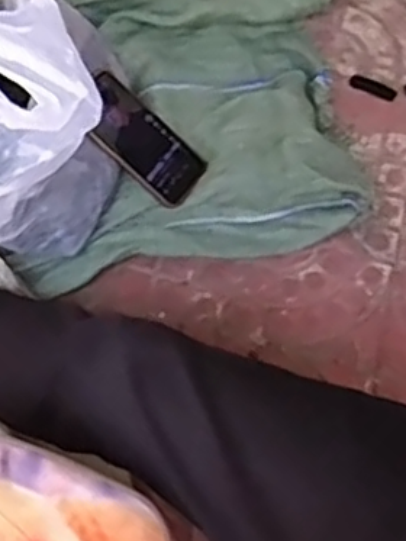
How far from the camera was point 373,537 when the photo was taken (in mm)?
540

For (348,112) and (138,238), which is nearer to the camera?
(138,238)

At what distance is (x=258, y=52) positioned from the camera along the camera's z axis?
3.465ft

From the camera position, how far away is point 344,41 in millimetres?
1069

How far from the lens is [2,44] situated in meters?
0.762

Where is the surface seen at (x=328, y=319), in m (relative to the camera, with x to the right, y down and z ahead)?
(0.134, 0.053, 0.927)

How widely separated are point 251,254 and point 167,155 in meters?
0.150

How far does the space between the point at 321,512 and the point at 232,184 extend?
1.591 ft

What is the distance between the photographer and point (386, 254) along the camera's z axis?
37.71 inches

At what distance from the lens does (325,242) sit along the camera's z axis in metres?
0.954

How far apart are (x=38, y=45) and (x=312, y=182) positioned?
1.114 feet

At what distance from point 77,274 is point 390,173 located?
378 mm

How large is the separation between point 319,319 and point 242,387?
13.50 inches

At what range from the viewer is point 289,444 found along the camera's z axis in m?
0.580

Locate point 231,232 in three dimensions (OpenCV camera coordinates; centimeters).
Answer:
(3.1, -4.2, 94.9)

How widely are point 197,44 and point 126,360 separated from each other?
548 mm

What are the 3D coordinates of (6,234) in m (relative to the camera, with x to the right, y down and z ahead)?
(-0.205, -0.038, 0.871)

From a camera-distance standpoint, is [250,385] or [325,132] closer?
[250,385]

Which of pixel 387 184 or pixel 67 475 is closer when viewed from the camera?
pixel 67 475

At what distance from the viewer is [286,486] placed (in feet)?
1.872

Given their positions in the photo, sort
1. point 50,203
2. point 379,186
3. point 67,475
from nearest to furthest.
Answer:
point 67,475
point 50,203
point 379,186

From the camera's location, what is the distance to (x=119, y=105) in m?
0.950

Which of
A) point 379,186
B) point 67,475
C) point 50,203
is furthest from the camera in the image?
point 379,186
